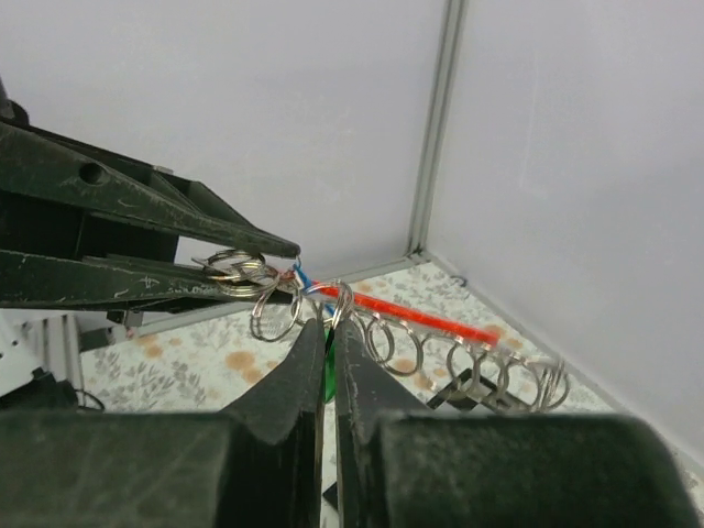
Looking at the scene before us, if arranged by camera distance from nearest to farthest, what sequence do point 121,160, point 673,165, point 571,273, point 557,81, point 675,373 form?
point 121,160
point 673,165
point 675,373
point 557,81
point 571,273

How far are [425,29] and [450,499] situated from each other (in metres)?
0.955

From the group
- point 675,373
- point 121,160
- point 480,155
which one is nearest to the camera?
point 121,160

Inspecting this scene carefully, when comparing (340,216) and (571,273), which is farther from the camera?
(340,216)

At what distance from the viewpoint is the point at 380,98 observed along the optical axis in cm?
89.7

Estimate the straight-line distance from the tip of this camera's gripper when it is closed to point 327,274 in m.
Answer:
0.893

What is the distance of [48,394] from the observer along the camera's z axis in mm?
492

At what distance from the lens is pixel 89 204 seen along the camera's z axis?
0.552 feet

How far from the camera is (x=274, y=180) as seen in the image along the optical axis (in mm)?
874

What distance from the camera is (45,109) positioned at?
0.642 meters

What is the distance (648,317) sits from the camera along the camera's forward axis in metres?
0.689

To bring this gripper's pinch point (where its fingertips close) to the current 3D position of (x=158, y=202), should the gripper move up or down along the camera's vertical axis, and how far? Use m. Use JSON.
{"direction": "up", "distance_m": 0.043}

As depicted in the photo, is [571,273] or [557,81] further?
[571,273]

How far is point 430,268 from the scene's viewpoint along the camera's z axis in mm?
1029

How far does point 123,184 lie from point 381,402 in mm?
138

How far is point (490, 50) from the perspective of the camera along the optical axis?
32.90 inches

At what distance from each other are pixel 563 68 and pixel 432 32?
0.265m

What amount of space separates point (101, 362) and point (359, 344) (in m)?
0.729

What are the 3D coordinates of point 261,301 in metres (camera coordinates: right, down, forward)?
(-0.035, 0.015, 0.183)

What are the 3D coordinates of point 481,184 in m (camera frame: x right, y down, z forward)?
(0.246, -0.152, 0.920)

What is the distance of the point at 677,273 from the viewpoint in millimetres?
643

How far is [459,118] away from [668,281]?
1.540 feet

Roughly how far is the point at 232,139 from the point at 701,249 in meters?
0.694

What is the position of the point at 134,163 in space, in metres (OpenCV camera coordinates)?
(-0.099, -0.046, 0.213)

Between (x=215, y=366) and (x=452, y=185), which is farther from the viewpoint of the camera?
(x=452, y=185)

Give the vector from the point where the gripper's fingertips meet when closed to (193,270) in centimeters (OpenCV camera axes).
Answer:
(-5.5, -1.8, 3.5)

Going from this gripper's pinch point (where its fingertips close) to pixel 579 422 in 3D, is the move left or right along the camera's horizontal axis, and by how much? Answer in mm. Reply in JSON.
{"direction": "right", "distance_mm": 23}
